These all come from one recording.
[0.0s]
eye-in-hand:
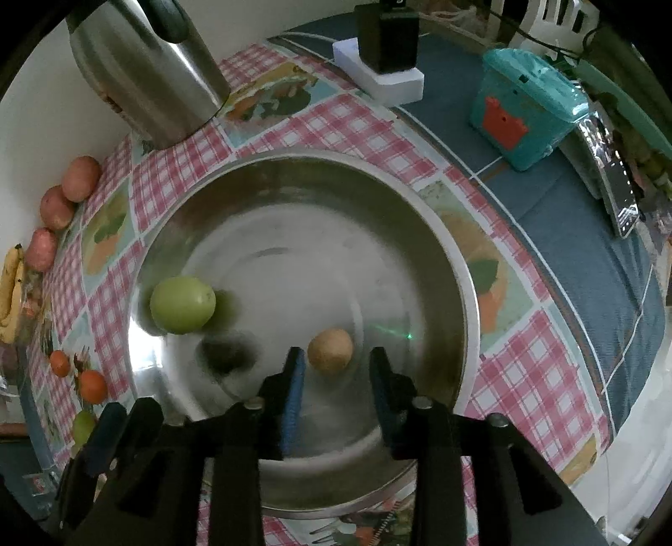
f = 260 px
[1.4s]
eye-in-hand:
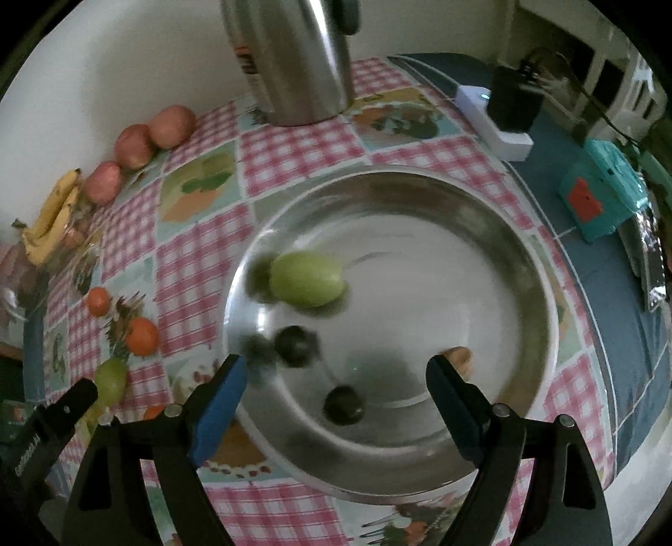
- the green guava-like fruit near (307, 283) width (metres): 0.049
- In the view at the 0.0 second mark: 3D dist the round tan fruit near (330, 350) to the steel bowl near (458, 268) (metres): 0.078
